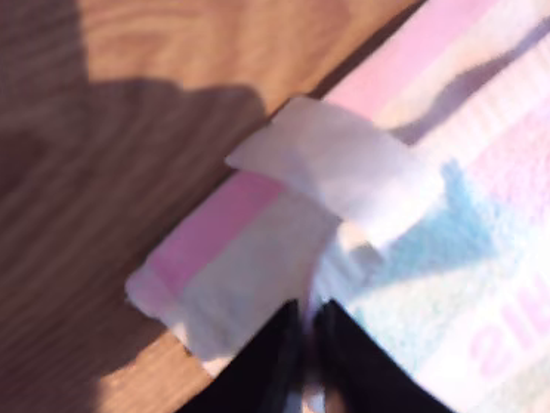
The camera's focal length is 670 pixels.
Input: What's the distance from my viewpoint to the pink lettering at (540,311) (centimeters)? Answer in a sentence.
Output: The pink lettering at (540,311) is at a depth of 17.7 centimeters.
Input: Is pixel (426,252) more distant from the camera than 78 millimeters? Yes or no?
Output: Yes.
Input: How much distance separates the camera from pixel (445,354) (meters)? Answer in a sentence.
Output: From the lens, pixel (445,354) is about 0.169 meters away.
